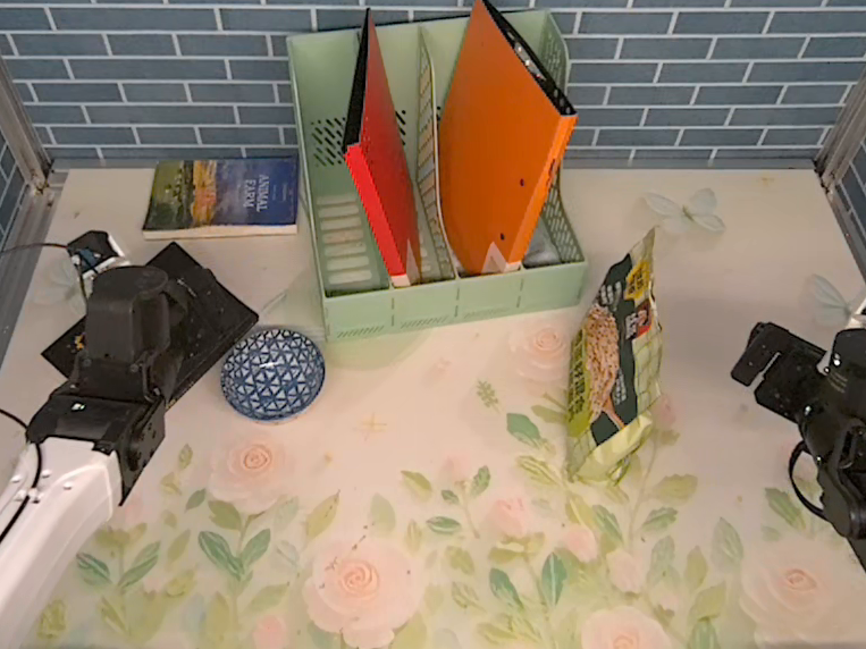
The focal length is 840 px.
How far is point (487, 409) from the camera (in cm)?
98.6
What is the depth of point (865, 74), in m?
1.15
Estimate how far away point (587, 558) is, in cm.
87.2
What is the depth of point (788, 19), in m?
1.08
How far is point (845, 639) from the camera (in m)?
0.81
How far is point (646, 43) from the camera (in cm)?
110.4
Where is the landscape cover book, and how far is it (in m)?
(188, 197), 1.180 m
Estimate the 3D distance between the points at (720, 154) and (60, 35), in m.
0.96
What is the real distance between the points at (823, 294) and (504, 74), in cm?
54.4
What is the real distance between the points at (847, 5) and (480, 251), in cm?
56.6
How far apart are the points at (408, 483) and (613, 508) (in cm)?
22.4
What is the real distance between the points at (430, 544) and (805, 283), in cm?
61.5
